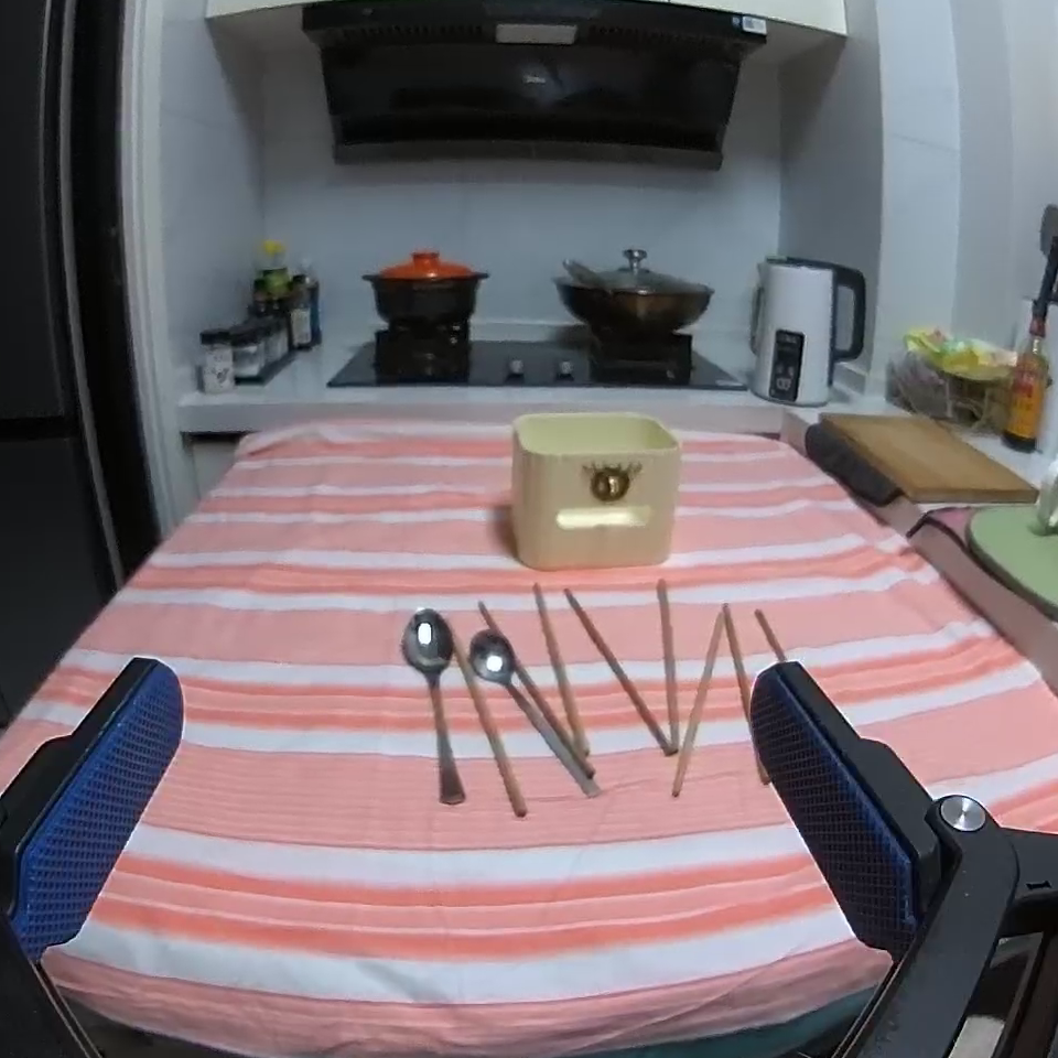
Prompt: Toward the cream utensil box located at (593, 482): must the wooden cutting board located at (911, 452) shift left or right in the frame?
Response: left

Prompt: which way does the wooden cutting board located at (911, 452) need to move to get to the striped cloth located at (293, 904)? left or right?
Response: left

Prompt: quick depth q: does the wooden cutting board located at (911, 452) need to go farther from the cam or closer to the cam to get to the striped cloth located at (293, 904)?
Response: closer

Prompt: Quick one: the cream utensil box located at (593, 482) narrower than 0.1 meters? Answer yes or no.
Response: No.

